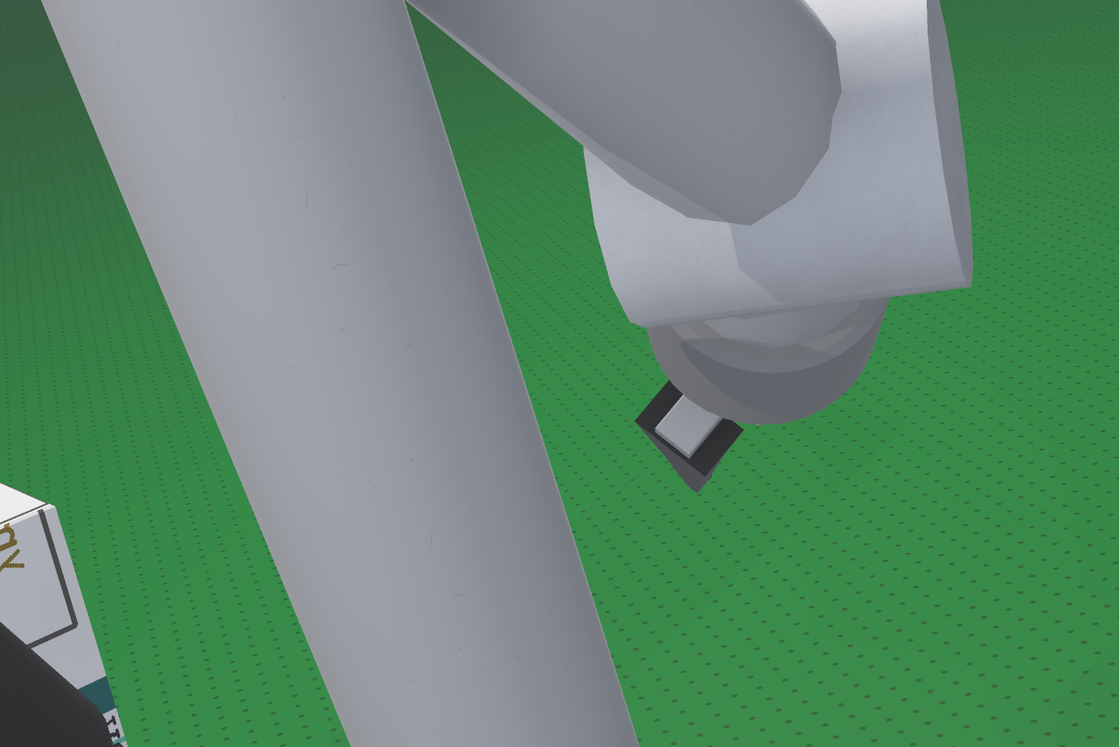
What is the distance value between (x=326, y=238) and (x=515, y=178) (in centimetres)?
154.7

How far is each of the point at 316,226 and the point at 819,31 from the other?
17.2 centimetres

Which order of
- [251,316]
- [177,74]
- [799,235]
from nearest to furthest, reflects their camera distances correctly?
[177,74] → [251,316] → [799,235]

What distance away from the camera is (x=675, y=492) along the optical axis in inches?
44.65

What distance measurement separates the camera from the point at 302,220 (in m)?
0.366

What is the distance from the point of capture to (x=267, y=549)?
117.6 cm

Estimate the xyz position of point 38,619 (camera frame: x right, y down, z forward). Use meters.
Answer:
(-0.168, 0.079, 0.686)

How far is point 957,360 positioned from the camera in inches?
48.61

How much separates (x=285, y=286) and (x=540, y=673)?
10.5 centimetres

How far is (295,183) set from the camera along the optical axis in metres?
0.362

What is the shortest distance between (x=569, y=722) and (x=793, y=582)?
0.569m

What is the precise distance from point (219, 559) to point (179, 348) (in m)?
0.452

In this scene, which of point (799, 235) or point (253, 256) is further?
point (799, 235)

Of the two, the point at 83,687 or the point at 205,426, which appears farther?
the point at 205,426

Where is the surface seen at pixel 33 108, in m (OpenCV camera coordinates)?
(-0.715, -0.361, 2.895)

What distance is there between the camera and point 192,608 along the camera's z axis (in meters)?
1.118

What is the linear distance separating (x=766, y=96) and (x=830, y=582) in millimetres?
546

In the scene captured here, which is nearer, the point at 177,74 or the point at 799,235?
the point at 177,74

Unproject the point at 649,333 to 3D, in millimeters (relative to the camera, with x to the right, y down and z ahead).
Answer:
(28, -12, 656)

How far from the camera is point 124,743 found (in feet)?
2.331

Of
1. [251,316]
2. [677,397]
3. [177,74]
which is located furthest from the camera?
[677,397]

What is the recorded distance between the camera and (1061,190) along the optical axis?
152.0 cm

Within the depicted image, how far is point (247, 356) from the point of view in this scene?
15.09 inches
